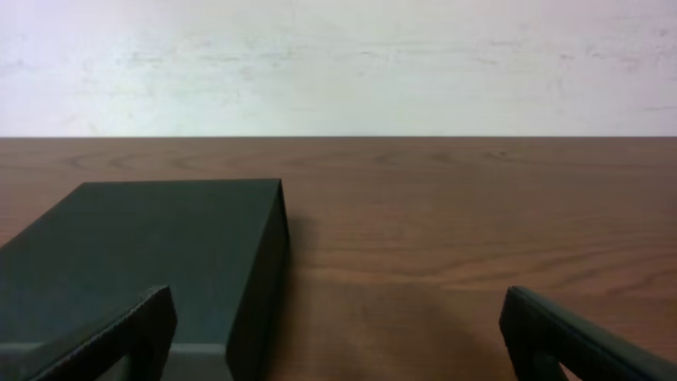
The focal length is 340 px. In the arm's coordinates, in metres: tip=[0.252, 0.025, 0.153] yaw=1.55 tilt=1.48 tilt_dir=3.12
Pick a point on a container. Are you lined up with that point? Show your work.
Container: at (159, 243)
Going straight down, the gripper lands: below the image
Gap right in the image ≈ -0.138 m
Gap up in the image ≈ 0.137 m
Image right, in the arm's axes = (cos(yaw), sin(yaw)) = (cos(1.55), sin(1.55)) = (0.021, 1.000)
Image up, in the arm's axes = (-sin(yaw), cos(yaw)) = (-1.000, 0.021)
Move = gap right × image right + gap up × image up = -0.138 × (0.021, 1.000) + 0.137 × (-1.000, 0.021) = (-0.140, -0.135) m
Target = tip + move = (0.252, 0.025) + (-0.140, -0.135) = (0.112, -0.110) m
Length of the move = √((-0.140)² + (-0.135)²) = 0.194 m
Lined up (within 0.02 m)? 0.194 ≥ 0.02, so no
